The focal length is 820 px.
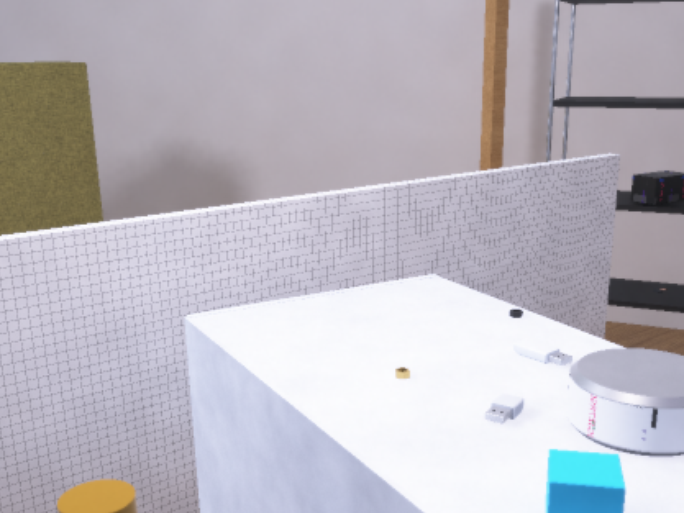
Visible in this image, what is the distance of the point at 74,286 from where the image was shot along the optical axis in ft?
2.743

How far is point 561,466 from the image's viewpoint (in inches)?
14.29

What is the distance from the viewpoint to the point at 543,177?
1256 mm

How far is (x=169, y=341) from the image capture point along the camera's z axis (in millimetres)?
913

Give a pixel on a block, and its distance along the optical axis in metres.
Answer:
[584,500], 0.348 metres

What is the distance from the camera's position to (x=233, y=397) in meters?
0.610

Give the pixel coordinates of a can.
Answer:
(645,402)
